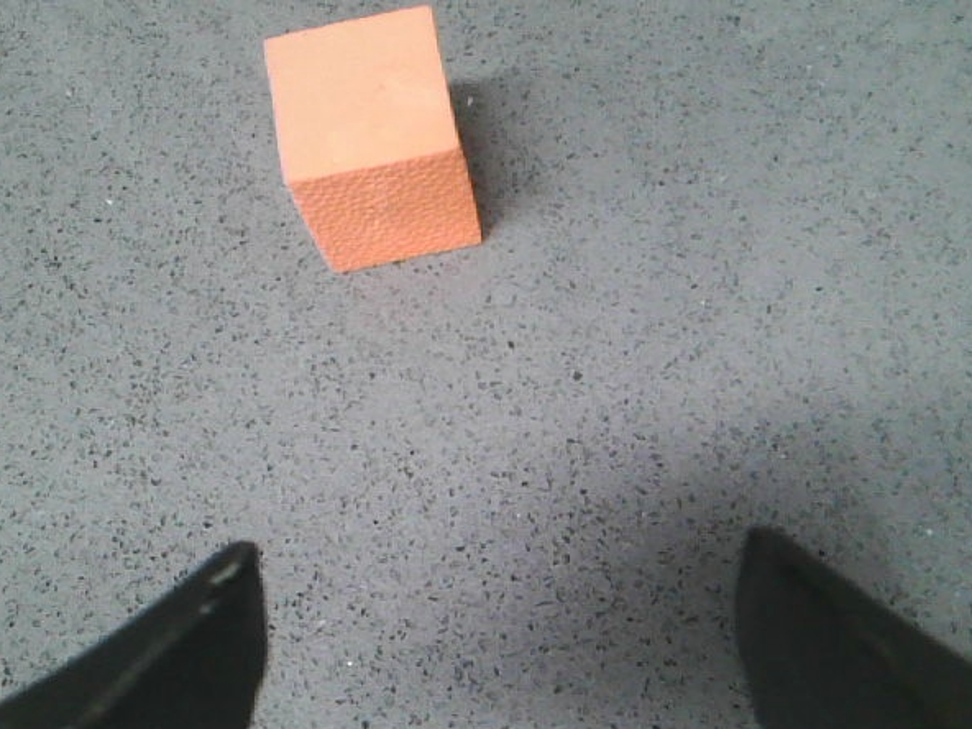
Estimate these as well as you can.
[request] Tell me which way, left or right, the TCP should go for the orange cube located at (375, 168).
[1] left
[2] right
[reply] 1
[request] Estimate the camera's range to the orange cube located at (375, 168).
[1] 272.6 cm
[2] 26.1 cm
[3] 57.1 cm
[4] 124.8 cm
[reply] 2
